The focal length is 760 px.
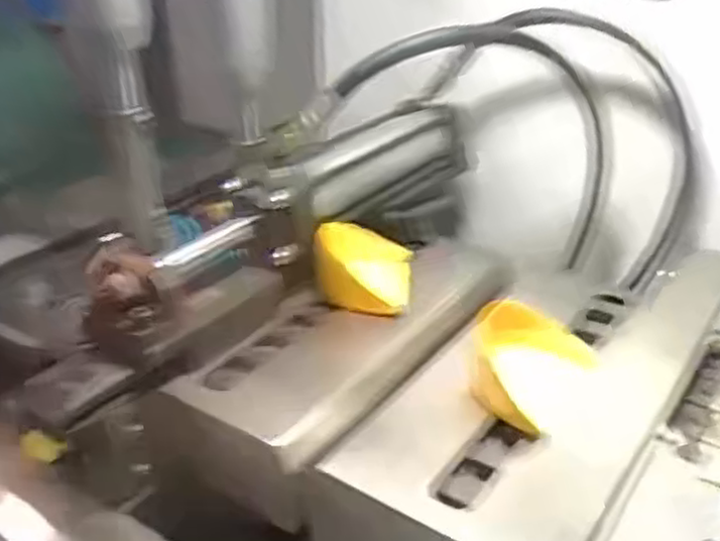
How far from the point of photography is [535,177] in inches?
40.06

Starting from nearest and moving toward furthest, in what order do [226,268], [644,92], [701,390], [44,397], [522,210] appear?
[44,397], [701,390], [226,268], [644,92], [522,210]

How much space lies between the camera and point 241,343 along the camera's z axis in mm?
642

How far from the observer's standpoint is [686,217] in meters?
0.848

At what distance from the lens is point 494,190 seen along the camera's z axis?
3.454ft

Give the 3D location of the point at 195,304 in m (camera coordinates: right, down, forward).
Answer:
(-0.136, 0.028, 0.629)

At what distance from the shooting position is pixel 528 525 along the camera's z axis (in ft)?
1.872

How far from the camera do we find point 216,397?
573 millimetres

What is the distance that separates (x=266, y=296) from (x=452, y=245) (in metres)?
0.236

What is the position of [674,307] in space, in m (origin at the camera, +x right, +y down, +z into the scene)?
(0.287, 0.034, 0.695)

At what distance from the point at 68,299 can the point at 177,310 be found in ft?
0.397

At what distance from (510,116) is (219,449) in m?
0.548

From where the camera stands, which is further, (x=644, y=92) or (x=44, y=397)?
(x=644, y=92)

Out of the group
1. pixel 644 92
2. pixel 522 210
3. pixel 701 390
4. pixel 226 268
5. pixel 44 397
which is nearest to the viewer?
pixel 44 397

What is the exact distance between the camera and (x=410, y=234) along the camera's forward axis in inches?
32.08

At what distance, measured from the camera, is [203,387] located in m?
0.584

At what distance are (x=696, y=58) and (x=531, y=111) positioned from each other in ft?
0.643

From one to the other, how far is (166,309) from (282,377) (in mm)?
108

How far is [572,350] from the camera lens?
582 mm

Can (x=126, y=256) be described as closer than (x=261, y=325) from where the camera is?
Yes

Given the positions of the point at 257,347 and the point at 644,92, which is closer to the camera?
the point at 257,347

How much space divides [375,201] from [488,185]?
0.310 m

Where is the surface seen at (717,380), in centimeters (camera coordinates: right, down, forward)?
(28.1, 8.6, 59.8)
